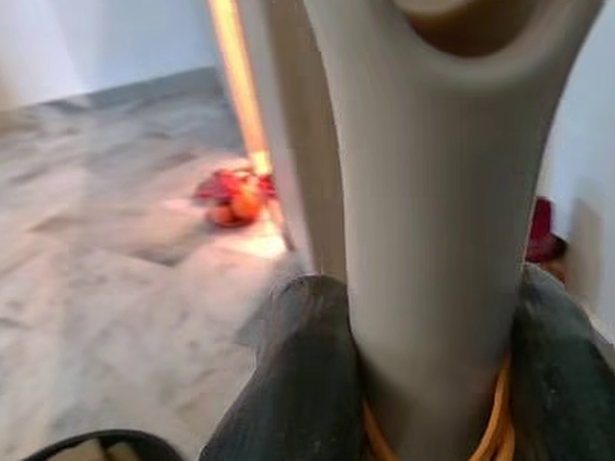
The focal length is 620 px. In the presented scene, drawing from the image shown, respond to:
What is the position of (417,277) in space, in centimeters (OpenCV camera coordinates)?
(1.2, 0.5, 6.6)

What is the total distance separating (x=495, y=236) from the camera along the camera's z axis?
64 mm

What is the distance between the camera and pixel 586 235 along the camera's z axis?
3.316 ft

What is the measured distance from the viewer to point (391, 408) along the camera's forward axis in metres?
0.07

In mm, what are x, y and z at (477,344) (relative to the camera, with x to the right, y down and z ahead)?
(20, 13, 71)

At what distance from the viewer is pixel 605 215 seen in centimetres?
95.0

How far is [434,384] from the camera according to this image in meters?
0.07

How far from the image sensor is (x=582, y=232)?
1024mm

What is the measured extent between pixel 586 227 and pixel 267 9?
24.16 inches

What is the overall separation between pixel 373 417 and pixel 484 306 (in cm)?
2.1

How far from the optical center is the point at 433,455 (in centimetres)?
7.7

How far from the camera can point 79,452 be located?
2.555 ft

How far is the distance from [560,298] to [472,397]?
0.070 ft

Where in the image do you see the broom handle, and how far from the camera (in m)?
[437,239], 0.063 m
